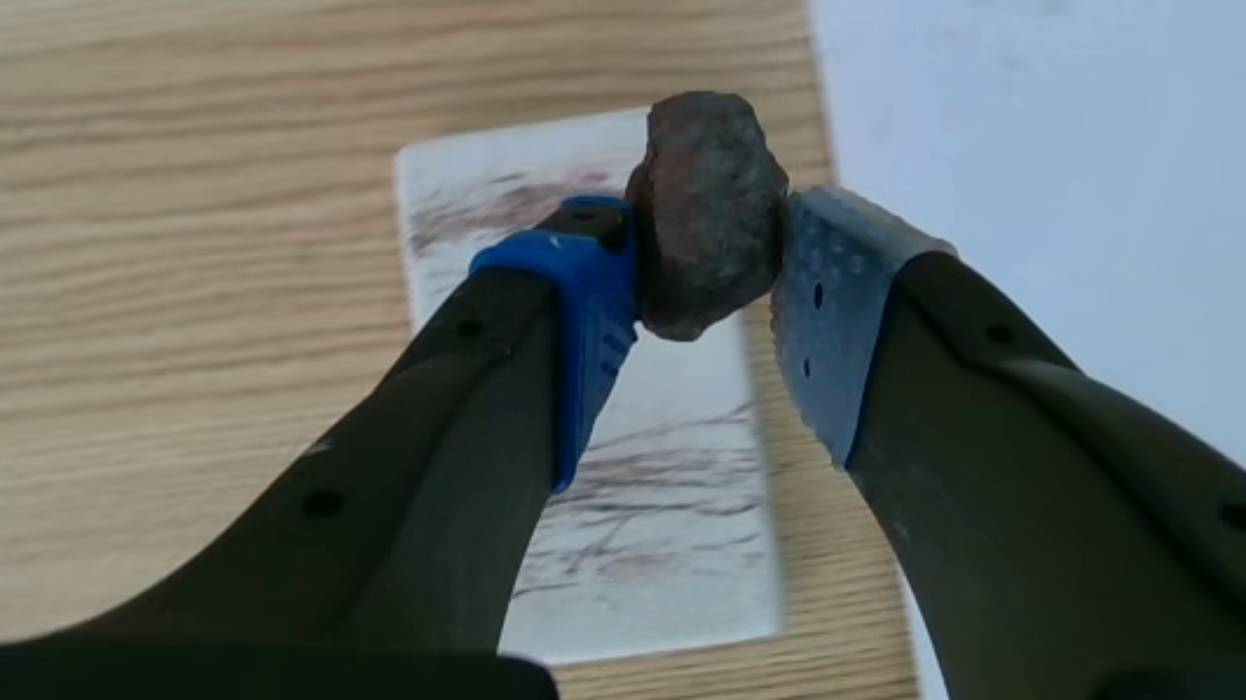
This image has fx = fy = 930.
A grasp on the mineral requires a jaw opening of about 2.1 cm.
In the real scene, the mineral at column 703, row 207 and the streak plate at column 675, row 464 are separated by 6.0 cm, point to point.
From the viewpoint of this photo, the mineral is 12.6 cm away.
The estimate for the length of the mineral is 3.5 cm.
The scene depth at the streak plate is 16.5 cm.
